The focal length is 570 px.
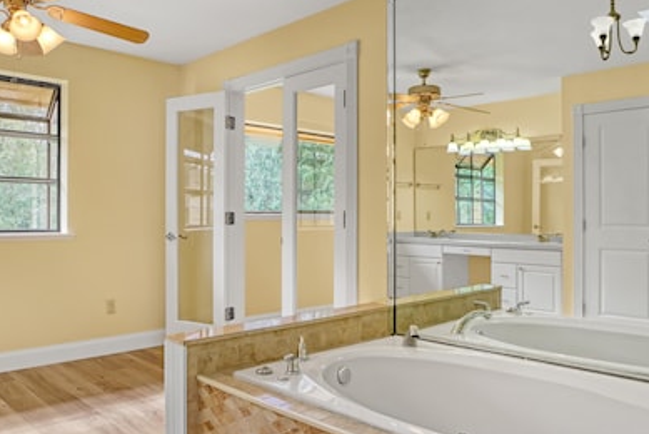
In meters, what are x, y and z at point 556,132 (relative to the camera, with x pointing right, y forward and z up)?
(0.96, 2.34, 0.35)

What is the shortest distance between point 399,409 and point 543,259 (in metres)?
0.86

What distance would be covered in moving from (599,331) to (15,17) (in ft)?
9.15

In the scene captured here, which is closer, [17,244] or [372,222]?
[372,222]

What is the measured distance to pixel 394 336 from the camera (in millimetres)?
2750

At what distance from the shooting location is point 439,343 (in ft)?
8.43

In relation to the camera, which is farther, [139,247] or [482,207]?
[139,247]

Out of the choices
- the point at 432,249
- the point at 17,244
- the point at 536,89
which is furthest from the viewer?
the point at 17,244

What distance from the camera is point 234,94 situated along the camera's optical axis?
4.15 metres

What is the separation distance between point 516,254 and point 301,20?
1.98 meters

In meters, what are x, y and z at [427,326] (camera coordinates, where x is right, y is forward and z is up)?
(0.50, 2.78, -0.52)

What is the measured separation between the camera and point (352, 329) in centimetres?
263

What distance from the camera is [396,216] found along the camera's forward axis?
9.79 feet

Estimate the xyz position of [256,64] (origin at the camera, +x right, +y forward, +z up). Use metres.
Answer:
(-0.47, 3.91, 1.06)

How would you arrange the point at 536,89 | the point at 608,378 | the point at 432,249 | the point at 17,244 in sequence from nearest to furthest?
the point at 608,378, the point at 536,89, the point at 432,249, the point at 17,244

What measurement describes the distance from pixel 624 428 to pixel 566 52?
4.67ft

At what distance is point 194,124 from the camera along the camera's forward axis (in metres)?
4.39

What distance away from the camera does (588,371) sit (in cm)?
210

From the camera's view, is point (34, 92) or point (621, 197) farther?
point (34, 92)

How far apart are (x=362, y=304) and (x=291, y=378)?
94 cm

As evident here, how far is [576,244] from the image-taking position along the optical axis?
2.28 m

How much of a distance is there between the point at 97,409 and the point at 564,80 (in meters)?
2.83

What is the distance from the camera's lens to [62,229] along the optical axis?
420 centimetres
